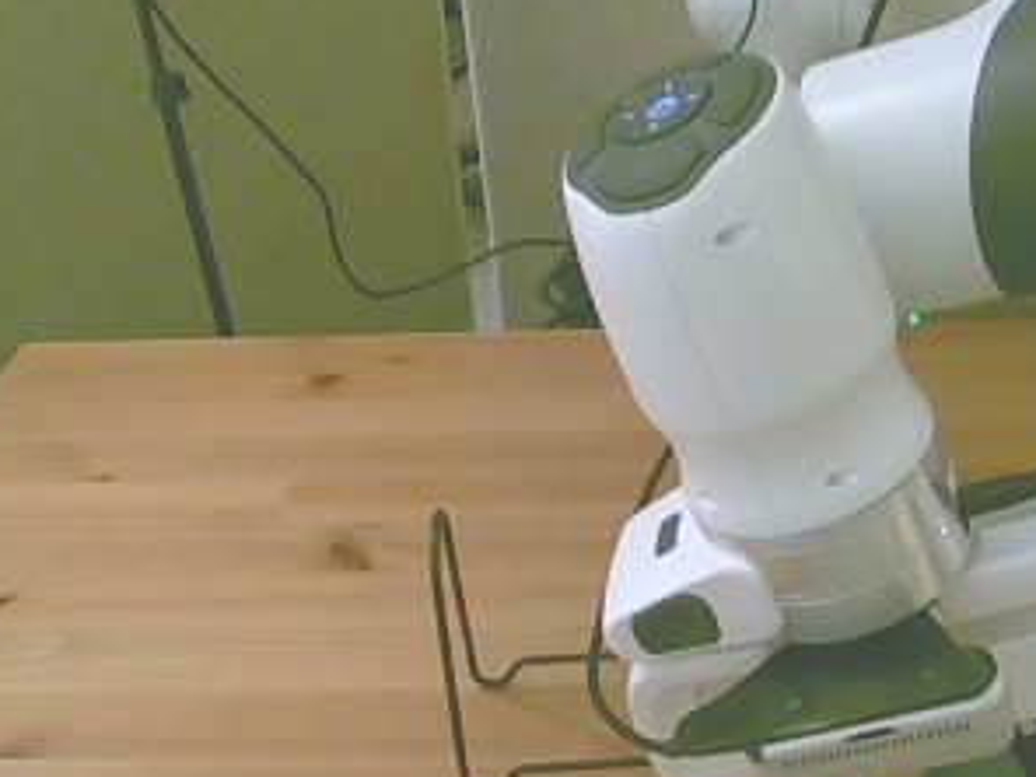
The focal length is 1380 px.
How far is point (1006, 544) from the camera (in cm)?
45.8
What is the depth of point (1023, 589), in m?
0.46
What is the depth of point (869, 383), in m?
0.41
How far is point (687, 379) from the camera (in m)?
0.40
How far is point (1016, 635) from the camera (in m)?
0.47
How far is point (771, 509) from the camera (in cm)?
42.5
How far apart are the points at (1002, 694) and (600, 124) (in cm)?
24.3
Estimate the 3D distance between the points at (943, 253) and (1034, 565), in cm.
10.7
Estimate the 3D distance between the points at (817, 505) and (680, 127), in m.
0.12
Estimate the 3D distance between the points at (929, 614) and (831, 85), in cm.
18.1
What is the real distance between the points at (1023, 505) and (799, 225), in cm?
13.9
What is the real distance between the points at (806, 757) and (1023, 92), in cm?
25.1
